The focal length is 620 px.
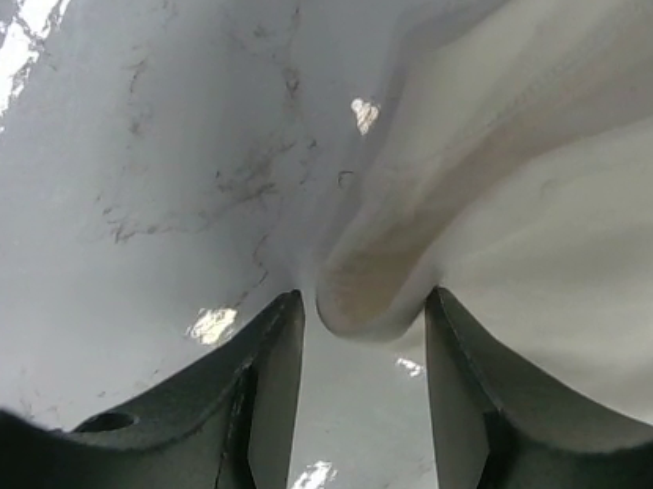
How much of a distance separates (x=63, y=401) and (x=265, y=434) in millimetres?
77

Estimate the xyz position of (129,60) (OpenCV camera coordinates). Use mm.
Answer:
(-38, -36, 121)

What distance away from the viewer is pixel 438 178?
0.479 ft

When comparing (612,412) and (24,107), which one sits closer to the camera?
(612,412)

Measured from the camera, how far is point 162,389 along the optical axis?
0.091m

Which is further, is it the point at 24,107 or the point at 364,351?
the point at 364,351

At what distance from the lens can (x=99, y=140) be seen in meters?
0.127

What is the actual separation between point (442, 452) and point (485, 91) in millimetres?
79

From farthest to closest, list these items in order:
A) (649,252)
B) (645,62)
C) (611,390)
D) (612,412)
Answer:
1. (611,390)
2. (649,252)
3. (645,62)
4. (612,412)

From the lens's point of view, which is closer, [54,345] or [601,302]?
[54,345]

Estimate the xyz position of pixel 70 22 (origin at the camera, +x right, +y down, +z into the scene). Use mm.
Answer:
(-48, -41, 116)

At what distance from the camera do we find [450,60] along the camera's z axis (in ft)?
0.433

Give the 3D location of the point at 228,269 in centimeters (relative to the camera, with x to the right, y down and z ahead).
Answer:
(-2.2, 0.6, 14.5)

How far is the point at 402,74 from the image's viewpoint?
0.132 metres

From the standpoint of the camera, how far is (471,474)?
8.2cm

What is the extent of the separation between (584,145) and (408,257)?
0.053 m

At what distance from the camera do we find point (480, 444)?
0.249 feet

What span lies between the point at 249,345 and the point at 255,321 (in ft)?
0.051

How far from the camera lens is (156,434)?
0.070 m

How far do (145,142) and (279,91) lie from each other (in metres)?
0.029

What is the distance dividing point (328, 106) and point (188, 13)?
33 mm

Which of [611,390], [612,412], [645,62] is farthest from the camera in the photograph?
[611,390]

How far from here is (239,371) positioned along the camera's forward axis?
96 mm
